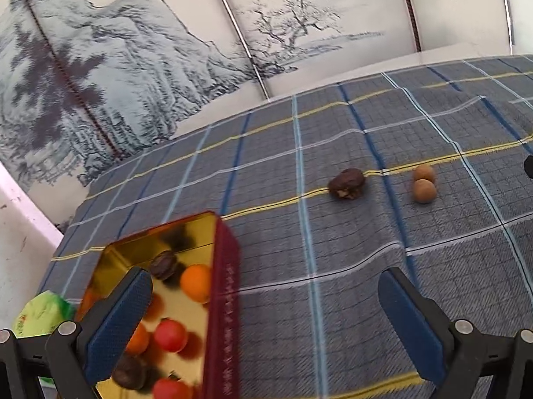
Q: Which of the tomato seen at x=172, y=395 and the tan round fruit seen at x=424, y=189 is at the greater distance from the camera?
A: The tan round fruit
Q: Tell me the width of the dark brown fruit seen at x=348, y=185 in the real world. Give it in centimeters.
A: 3.7 centimetres
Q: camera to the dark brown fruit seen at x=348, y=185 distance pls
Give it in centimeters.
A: 26.6 centimetres
